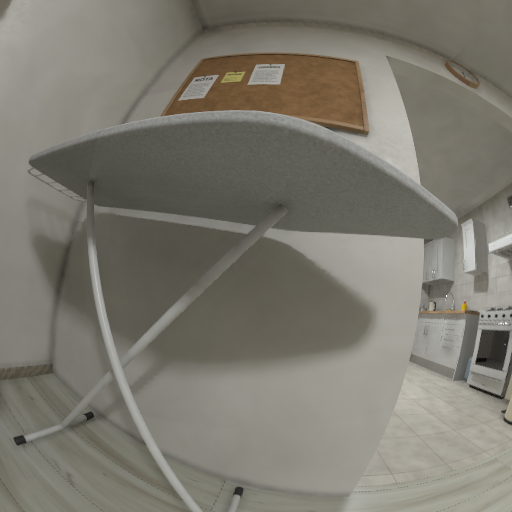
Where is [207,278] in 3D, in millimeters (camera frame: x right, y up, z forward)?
(-92, -42, 408)

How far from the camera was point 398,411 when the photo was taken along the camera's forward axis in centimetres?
108.3

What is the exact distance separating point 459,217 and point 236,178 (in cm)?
444.6

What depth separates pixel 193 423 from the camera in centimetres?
53.3

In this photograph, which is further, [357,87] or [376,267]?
[357,87]

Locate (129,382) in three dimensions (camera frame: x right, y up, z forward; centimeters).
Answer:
(-44.1, -44.1, 59.2)

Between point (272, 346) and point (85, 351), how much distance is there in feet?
2.465

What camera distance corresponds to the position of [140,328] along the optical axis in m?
0.628

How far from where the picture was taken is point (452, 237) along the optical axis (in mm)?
2960

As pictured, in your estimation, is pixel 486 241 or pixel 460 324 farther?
pixel 486 241

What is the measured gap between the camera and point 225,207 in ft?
1.651

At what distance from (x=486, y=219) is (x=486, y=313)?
1.663 m

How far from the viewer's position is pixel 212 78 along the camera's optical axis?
84.3 centimetres

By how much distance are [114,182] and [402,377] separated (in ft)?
3.130

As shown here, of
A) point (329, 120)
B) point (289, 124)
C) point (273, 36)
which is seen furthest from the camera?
point (273, 36)

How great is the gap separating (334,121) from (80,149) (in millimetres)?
781

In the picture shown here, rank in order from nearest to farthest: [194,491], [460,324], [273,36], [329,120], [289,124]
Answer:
[289,124] → [194,491] → [329,120] → [273,36] → [460,324]

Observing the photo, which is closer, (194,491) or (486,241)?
(194,491)

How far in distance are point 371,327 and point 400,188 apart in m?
0.411

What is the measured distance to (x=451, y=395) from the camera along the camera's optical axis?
121.5 cm

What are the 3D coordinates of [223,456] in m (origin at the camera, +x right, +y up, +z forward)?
(-0.104, -0.641, 0.493)

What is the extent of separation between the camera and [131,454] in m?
0.447

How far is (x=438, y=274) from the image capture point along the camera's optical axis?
2942mm
